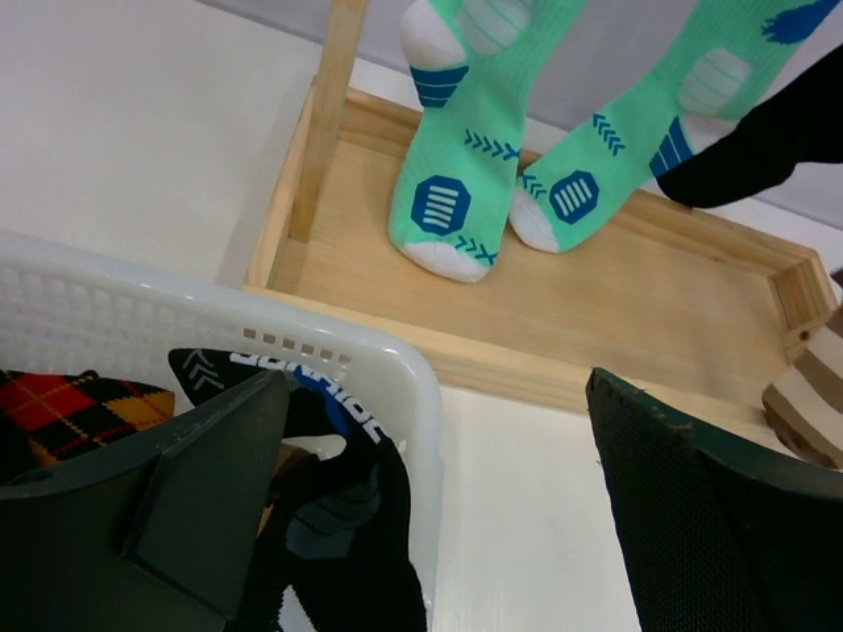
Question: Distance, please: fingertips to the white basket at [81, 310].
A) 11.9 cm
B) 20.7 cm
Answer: B

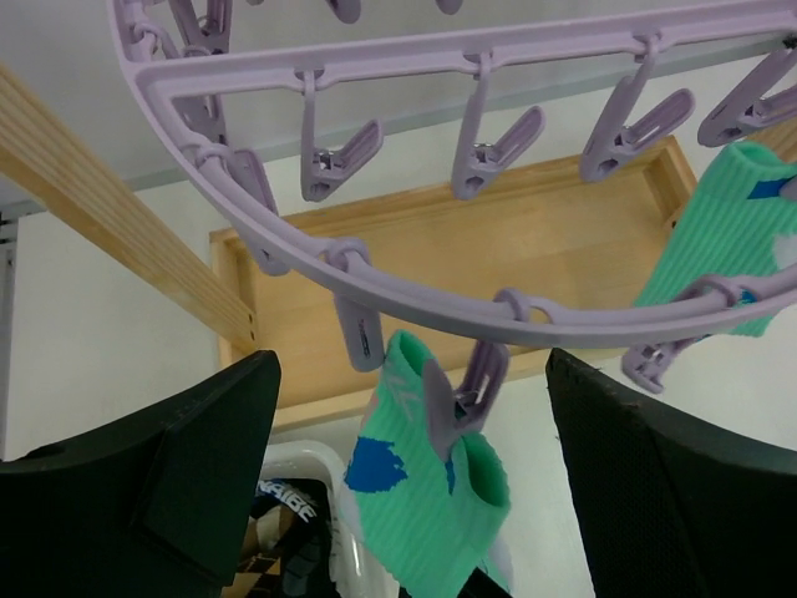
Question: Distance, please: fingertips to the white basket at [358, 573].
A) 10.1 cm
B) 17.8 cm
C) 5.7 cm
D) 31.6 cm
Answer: D

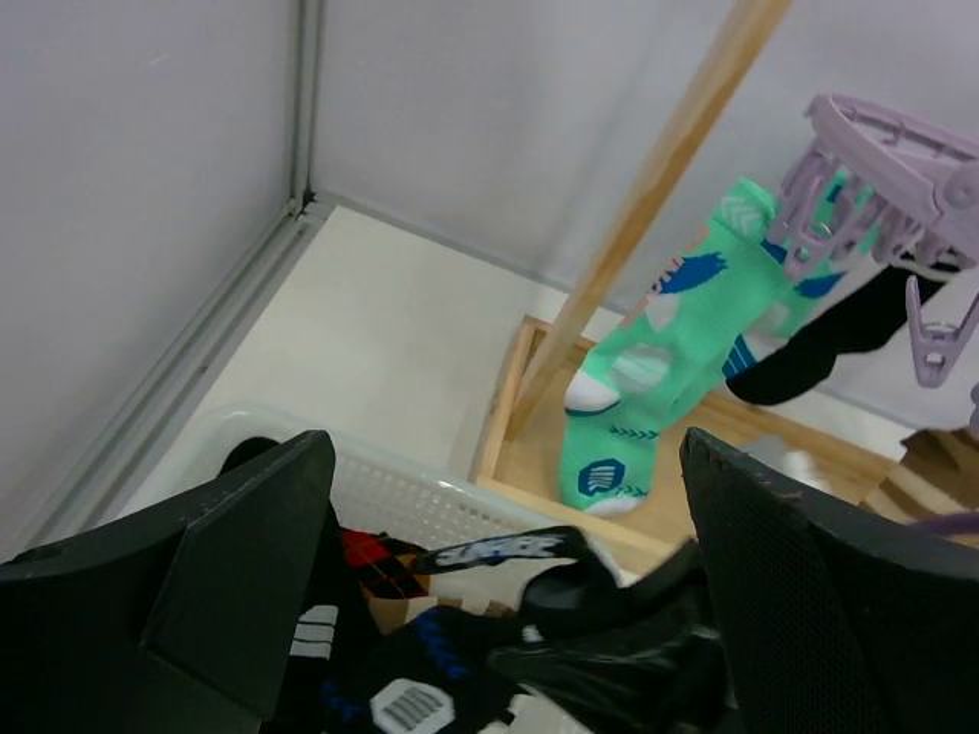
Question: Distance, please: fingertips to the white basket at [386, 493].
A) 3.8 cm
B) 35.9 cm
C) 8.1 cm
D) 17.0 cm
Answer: B

